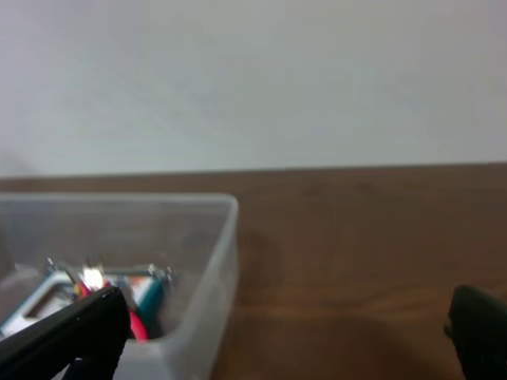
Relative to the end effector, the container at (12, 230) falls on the left.
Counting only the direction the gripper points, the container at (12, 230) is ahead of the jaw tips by 27 centimeters.
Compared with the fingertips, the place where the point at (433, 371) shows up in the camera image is lower.
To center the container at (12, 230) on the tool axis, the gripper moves 32 centimeters to the left and 14 centimeters down.
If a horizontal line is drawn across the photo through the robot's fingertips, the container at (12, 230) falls above it.
